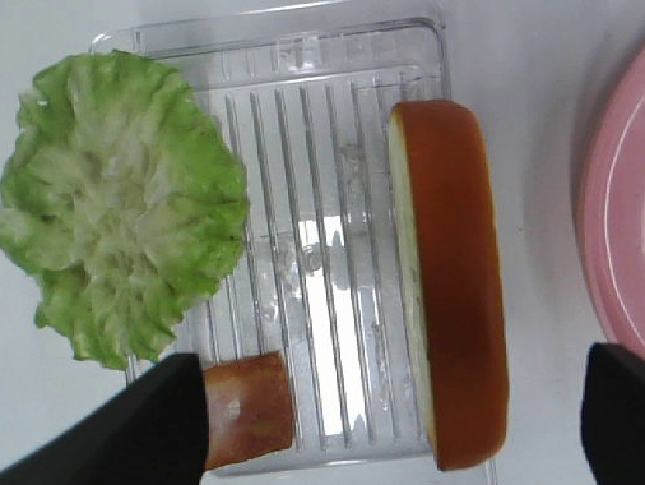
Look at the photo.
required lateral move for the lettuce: Left
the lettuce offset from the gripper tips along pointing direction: 11.9 cm
